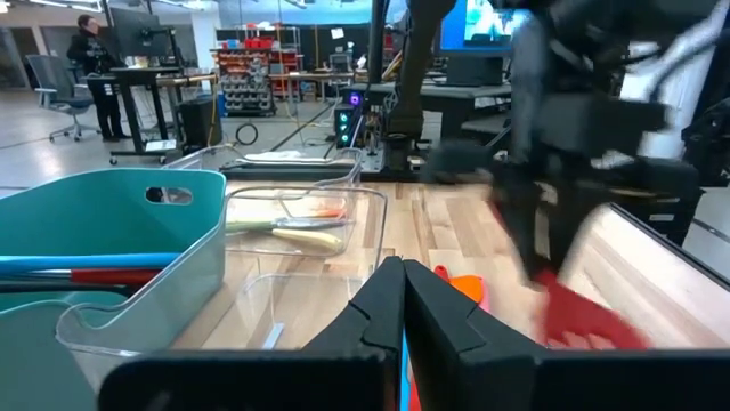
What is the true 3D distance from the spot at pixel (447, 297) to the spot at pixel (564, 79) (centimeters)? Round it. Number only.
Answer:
22
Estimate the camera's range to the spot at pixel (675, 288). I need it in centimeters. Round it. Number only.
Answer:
41
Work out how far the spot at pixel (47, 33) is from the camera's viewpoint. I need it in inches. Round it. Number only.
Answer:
158
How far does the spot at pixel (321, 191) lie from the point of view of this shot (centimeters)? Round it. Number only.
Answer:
64
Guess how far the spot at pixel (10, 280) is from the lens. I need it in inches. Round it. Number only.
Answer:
12
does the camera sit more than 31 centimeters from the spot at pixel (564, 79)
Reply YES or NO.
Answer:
NO
